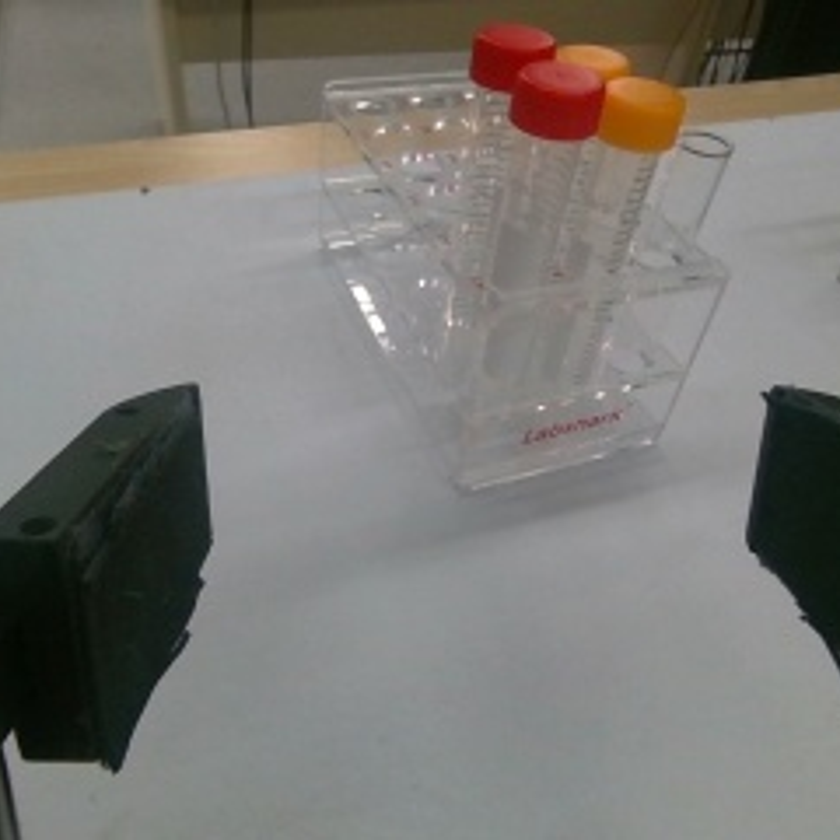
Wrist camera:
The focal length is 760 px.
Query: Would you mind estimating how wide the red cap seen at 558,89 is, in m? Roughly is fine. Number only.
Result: 0.02
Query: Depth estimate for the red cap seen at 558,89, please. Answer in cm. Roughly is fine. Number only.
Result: 17
